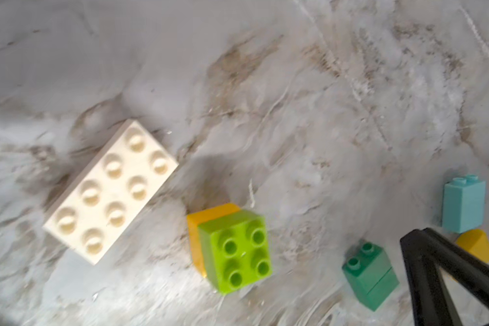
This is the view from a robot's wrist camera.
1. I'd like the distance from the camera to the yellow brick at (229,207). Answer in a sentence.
The camera is 19.3 cm from the yellow brick at (229,207).
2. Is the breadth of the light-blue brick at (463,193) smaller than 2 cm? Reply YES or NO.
NO
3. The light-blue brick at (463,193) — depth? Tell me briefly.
About 27.7 cm from the camera.
